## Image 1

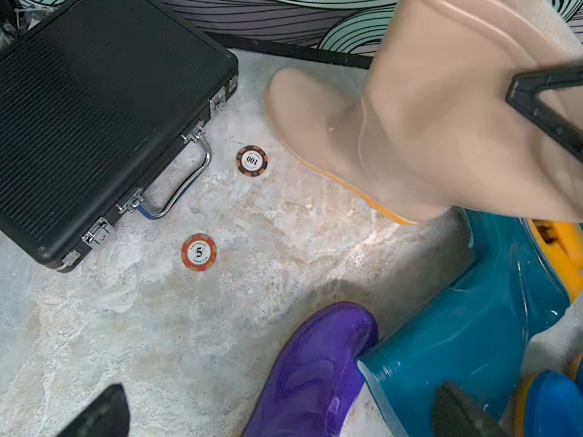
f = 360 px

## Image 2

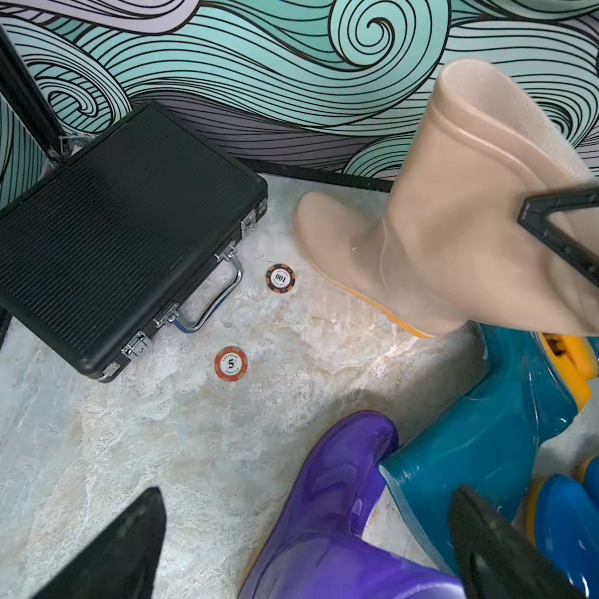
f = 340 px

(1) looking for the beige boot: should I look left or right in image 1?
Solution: Right.
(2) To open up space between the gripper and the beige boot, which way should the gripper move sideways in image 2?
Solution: Left.
